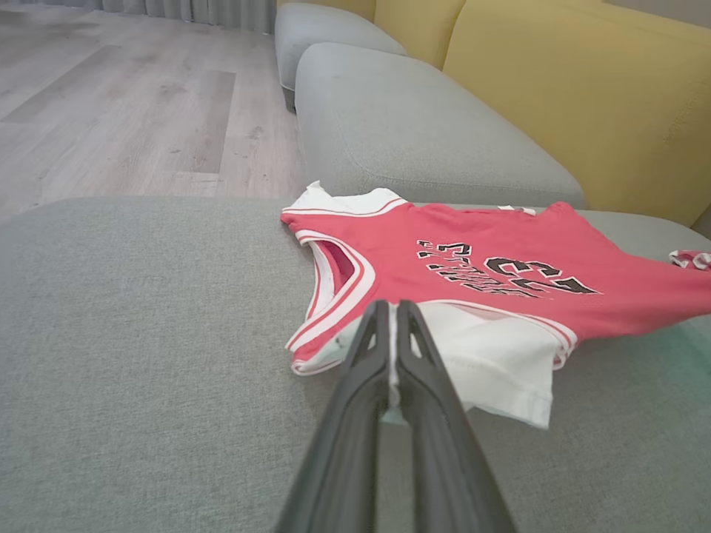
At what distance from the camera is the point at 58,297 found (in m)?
0.299

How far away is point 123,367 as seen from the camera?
0.254 m

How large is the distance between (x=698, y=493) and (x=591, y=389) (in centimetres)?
10.3

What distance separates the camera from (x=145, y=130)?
1380 mm

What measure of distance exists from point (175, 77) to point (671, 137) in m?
2.073

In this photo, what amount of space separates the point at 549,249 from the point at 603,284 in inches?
3.43

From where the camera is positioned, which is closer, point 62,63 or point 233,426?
point 233,426

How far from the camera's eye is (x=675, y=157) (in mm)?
673

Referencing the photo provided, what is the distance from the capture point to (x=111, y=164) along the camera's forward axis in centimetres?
116.6

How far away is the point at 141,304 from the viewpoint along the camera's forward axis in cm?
29.8

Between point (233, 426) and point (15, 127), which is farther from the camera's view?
point (15, 127)

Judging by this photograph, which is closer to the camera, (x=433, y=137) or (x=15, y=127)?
(x=433, y=137)

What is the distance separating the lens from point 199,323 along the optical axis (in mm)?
287

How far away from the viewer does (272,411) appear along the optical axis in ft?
0.784

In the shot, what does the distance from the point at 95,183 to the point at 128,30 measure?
204.8 cm

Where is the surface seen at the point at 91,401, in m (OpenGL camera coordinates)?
(-0.165, -0.085, -0.234)

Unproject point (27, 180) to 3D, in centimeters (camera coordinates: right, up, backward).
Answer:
(-89.2, 23.5, -104.1)

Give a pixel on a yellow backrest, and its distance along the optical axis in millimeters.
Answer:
(606, 104), 772 millimeters
